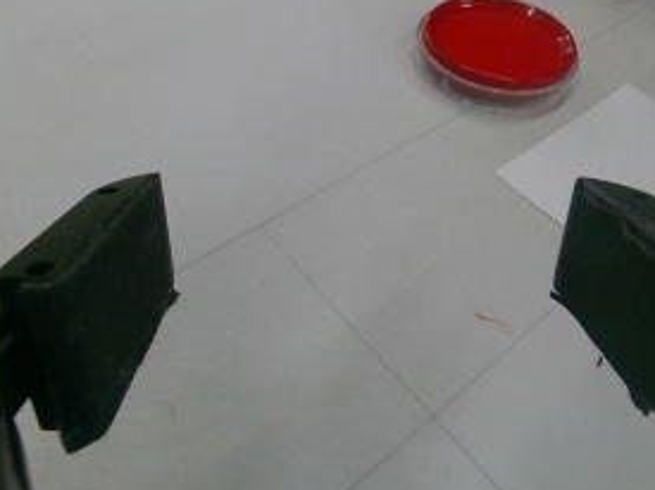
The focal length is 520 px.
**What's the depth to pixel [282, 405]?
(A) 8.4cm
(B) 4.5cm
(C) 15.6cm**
(C)

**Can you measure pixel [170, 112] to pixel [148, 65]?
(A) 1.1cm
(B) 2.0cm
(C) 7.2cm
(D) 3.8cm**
(D)

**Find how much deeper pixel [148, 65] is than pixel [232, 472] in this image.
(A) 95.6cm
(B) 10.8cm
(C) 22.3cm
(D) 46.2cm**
(B)

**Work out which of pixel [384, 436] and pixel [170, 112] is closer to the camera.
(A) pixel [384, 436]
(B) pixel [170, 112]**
(A)

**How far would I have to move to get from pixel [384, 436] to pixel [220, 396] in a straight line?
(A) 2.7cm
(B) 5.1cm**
(B)

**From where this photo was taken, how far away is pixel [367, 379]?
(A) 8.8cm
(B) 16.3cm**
(B)

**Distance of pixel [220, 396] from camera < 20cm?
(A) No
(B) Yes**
(B)

